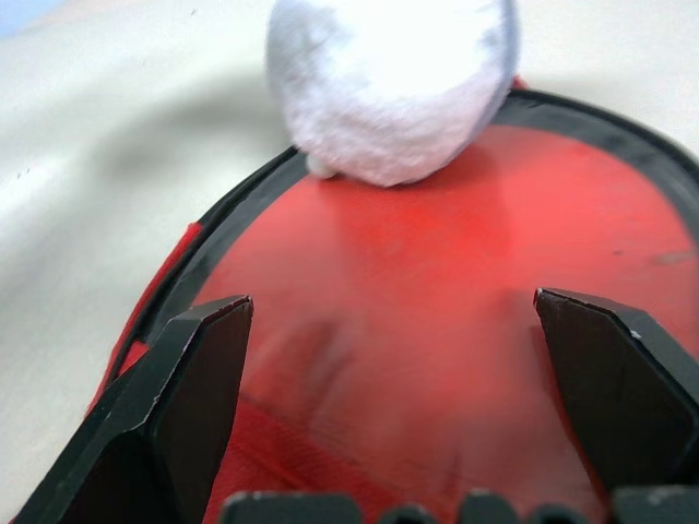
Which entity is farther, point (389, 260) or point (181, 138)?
point (181, 138)

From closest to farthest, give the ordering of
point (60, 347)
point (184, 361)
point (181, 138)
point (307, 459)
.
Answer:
point (184, 361) → point (307, 459) → point (60, 347) → point (181, 138)

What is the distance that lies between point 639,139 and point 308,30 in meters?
0.114

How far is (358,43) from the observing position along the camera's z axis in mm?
123

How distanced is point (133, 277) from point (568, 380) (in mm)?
159

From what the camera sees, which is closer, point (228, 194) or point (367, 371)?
point (367, 371)

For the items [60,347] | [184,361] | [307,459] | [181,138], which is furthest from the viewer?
[181,138]

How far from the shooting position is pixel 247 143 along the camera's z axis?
0.212 metres

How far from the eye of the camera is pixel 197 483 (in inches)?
2.75

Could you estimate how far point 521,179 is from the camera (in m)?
0.143

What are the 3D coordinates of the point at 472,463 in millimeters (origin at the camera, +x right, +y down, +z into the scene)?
(28, 44, 93)

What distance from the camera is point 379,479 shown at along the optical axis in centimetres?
9.4

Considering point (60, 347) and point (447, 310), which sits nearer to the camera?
point (447, 310)

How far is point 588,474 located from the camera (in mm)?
84

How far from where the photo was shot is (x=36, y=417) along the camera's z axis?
14.2 cm

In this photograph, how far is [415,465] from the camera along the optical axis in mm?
94

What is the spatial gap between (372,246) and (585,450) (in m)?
0.080

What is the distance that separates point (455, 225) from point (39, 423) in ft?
0.495

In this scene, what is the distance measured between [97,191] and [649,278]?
9.35 inches

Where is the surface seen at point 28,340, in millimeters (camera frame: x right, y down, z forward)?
(-123, 31, 166)

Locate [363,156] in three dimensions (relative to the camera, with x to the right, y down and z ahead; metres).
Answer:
(0.007, -0.035, 0.146)

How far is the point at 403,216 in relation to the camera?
5.67 inches

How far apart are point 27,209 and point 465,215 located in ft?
0.740
